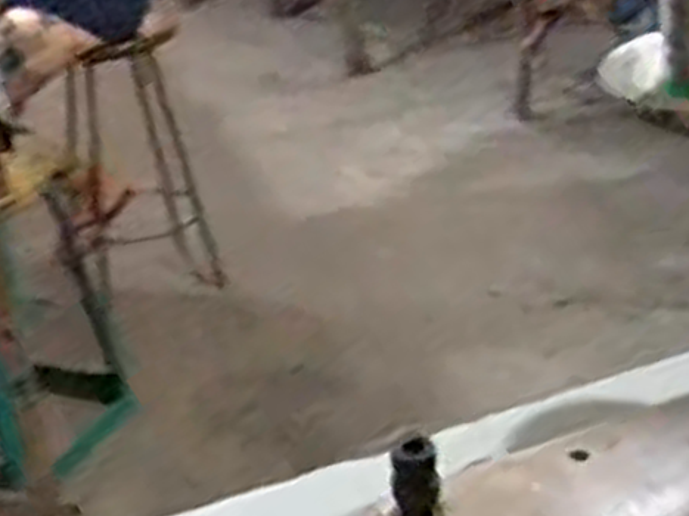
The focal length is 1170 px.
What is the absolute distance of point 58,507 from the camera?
6.846ft

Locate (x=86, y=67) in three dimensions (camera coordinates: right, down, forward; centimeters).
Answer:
(-53.3, -39.7, 245.5)

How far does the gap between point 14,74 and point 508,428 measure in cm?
186.3

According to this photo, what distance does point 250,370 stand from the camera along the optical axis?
7.155 ft

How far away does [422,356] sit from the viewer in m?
2.22

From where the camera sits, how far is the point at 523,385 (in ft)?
7.42

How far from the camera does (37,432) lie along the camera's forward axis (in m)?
2.08

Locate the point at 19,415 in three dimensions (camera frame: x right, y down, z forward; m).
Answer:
(-0.555, 0.270, 2.063)

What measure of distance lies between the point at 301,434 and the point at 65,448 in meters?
0.42

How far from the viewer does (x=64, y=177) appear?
2.54 metres

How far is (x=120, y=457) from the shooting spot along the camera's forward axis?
213.0cm

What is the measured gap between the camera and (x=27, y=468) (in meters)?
2.08

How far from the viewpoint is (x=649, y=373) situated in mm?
849

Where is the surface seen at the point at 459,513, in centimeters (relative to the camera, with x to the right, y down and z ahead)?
(3.9, 8.5, 39.0)
